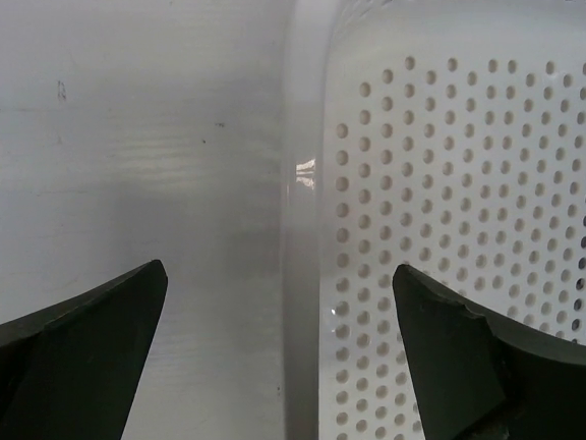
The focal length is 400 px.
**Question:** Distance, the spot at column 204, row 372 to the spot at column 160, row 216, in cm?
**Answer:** 7.7cm

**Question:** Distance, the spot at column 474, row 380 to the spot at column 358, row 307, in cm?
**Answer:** 11.1cm

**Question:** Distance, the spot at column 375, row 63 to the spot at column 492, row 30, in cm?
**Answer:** 5.8cm

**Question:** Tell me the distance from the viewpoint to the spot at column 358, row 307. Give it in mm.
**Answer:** 197mm

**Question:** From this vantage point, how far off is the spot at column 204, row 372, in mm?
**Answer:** 188mm

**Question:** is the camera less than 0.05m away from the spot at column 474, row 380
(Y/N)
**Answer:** N

